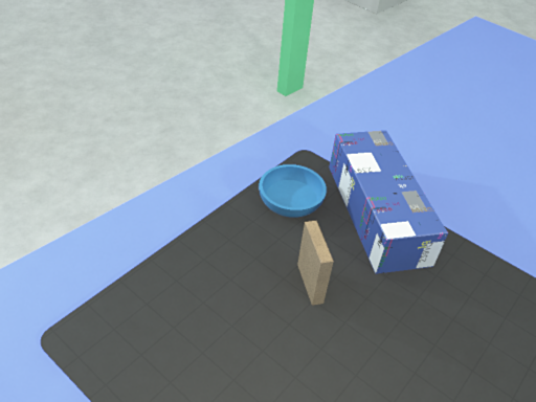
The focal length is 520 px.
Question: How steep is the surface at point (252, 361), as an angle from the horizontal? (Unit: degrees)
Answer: ~0°

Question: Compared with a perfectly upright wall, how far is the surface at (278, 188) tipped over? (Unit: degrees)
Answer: ~90°

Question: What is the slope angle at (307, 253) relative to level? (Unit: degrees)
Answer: ~90°

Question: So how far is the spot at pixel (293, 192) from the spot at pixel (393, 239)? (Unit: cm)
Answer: ~12.2 centimetres

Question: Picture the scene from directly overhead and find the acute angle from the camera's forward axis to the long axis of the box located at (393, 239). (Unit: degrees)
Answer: ~15°

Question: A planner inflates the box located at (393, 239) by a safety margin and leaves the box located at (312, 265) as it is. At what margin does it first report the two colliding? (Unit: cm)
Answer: ~5.3 centimetres

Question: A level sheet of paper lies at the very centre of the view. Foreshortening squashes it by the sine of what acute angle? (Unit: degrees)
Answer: ~44°

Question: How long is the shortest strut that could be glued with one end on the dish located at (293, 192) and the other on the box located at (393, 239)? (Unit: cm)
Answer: ~1.9 centimetres

